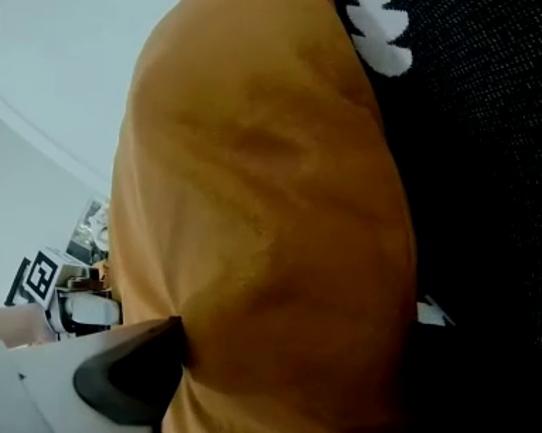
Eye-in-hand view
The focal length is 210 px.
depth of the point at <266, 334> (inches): 2.8
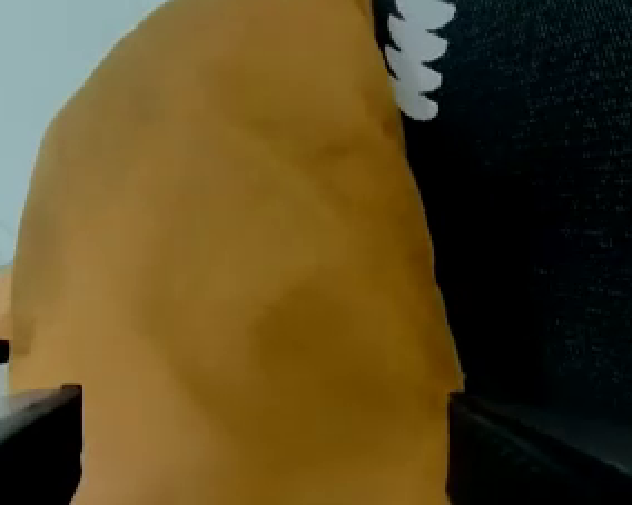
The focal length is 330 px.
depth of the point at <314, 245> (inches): 5.7
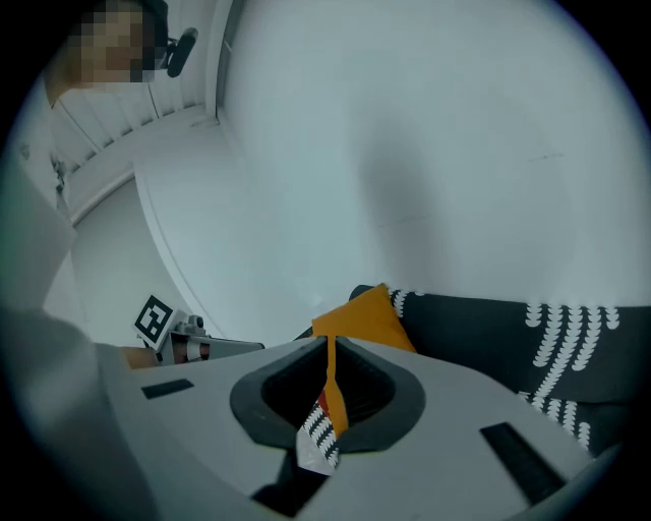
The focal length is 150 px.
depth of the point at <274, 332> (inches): 55.2
